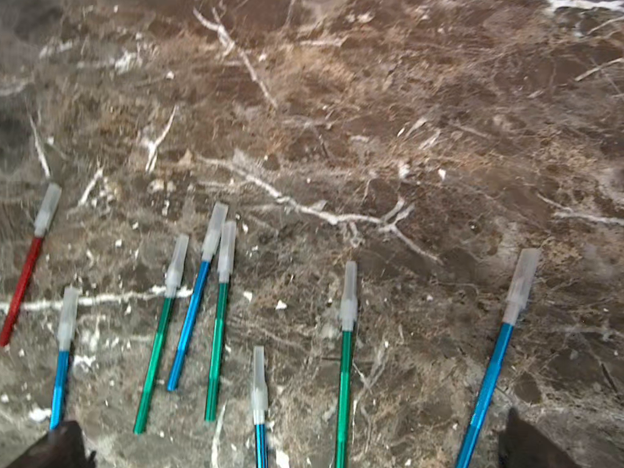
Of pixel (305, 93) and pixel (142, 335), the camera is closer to pixel (142, 335).
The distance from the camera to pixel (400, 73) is 37.8 centimeters.
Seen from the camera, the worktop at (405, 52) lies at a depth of 38.4 centimeters.
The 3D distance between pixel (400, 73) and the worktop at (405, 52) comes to 2.3 centimeters.
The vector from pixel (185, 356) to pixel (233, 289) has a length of 5.9 centimeters.
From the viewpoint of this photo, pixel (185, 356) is 32.0 centimeters away.
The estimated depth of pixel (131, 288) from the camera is 34.7 centimeters.
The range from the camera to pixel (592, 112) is 34.0 centimeters.
